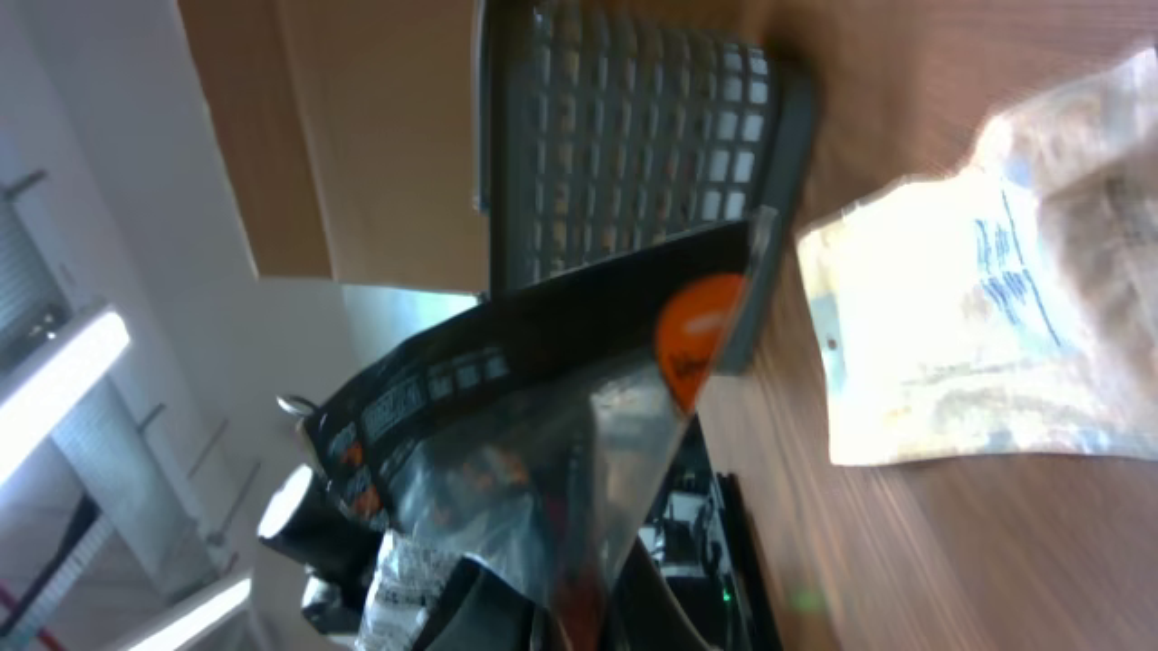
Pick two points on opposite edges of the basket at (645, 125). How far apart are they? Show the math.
Physical size: about 28.5 cm
Edge pixels: (477, 146), (810, 141)
Size in pixels = sqrt((810 - 477)^2 + (146 - 141)^2) = 333 px
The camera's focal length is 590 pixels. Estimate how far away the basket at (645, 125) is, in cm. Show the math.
Depth = focal length * physical size / size in pixels = 590 * 28.5 / 333 = 50.5 cm
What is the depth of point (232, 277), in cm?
256.2
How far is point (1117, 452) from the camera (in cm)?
20.6
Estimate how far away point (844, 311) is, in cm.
37.5
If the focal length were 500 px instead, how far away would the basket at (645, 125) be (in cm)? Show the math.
Depth = focal length * physical size / size in pixels = 500 * 28.5 / 333 = 42.8 cm
